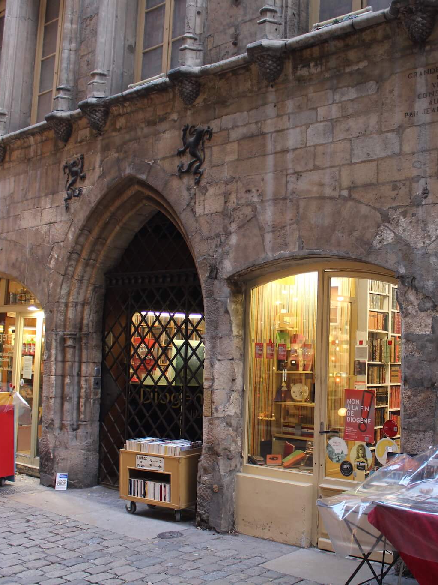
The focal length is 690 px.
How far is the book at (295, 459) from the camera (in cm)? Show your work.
Edges: (283, 466), (305, 451)
True size ≈ 24.1 cm
Size in pixels = √((305 − 283)² + (466 − 451)²) = 27 px
Depth = focal length × true size / size in pixels = 690 × 24.1 / 27 = 615.9 cm
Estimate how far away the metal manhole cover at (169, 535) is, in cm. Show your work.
Edges: (156, 536), (183, 534)
True size ≈ 23.1 cm
Size in pixels = √((183 − 156)² + (536 − 534)²) = 27 px
Depth = focal length × true size / size in pixels = 690 × 23.1 / 27 = 590.3 cm
